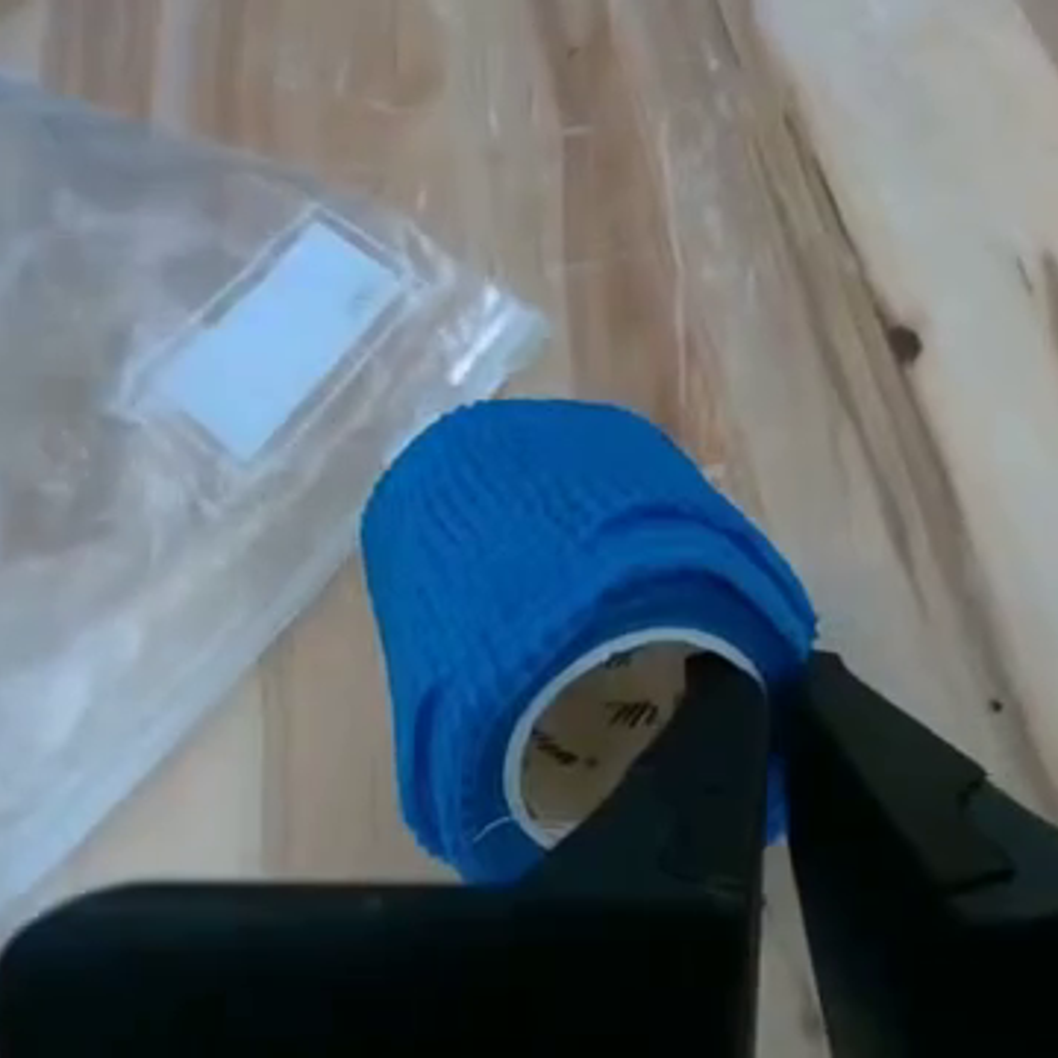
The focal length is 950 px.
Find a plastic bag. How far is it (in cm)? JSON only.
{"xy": [72, 407], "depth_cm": 22.4}
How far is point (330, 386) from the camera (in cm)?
20.8
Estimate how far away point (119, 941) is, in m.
0.036
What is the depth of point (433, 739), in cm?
10.5
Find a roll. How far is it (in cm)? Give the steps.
Position in the image: (568, 562)
Endpoints: (393, 709), (706, 485)
Size in the image = √((706 - 393)² + (709 - 485)²) = 385 px
Actual size ≈ 4.6 cm
Depth = focal length · actual size / size in the image = 950 · 4.6 / 385 = 11.4 cm
